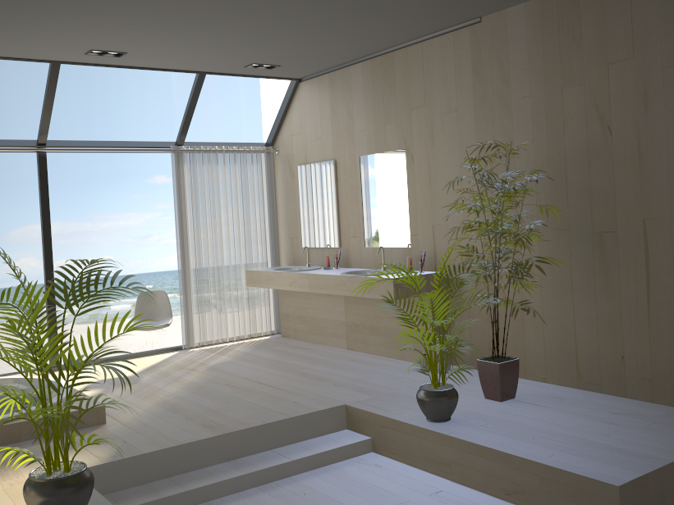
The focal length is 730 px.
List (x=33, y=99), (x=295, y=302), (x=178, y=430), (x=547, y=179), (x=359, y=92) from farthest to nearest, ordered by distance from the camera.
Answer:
(x=33, y=99) → (x=295, y=302) → (x=359, y=92) → (x=547, y=179) → (x=178, y=430)

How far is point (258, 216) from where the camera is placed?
7920mm

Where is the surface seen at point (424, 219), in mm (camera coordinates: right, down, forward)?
(750, -285, 6214)

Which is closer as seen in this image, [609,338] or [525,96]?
[609,338]

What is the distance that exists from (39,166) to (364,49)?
317 cm

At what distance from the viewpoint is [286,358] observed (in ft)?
22.2

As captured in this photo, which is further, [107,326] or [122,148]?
[107,326]

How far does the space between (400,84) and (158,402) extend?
333 cm

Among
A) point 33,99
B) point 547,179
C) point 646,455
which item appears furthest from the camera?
point 33,99

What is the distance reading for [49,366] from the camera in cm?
314

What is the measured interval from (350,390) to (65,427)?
2759 millimetres

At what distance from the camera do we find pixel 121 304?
17138 mm

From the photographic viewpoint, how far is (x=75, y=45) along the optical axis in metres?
5.63

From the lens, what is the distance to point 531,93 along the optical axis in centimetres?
521

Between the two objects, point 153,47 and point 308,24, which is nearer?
point 308,24

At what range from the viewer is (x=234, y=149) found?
7712mm

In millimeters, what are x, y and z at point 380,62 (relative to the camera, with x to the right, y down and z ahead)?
(393, -1719, 6516)

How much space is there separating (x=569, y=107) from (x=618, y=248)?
40.1 inches

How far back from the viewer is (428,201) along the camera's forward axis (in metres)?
6.16

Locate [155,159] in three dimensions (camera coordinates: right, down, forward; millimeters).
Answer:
(-4361, -2240, 17319)

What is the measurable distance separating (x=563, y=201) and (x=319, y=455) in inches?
94.0

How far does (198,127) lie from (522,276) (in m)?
14.0

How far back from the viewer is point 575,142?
195 inches
